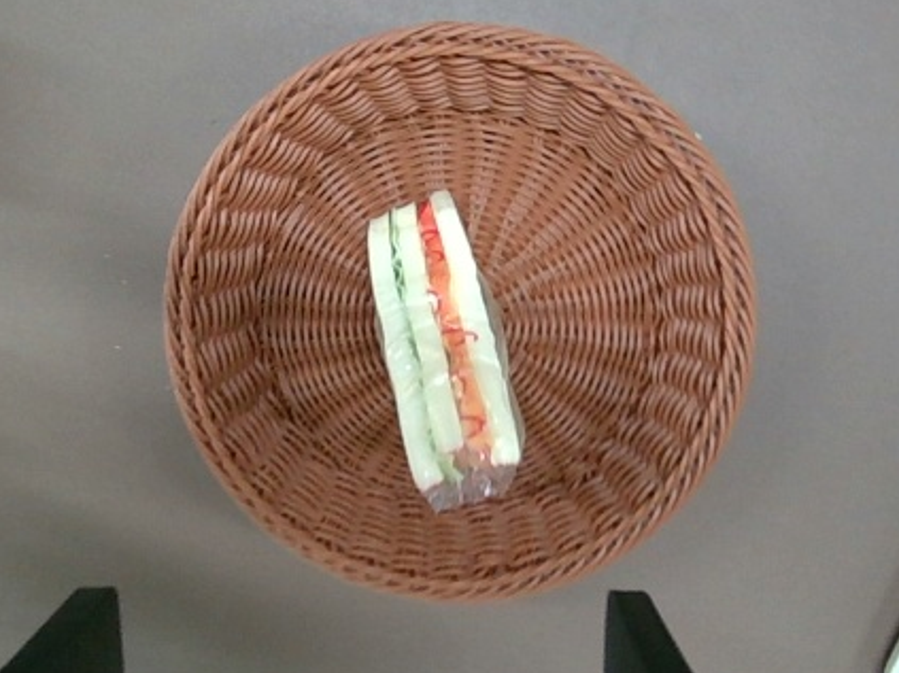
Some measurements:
How far does the arm still need to advance before the fingertips are even with the sandwich at 443,359? -> 0.204 m
How should the TCP move, along its own three axes, to reach the basket at 243,221? -> 0.082 m left, then 0.068 m up, then 0.274 m forward
Which direction and how far sideways to align the fingertips with the sandwich at 443,359? -> 0.019 m right
To aim straight at the sandwich at 443,359, how far up or down in the gripper frame should the gripper travel? -> 0.009 m up
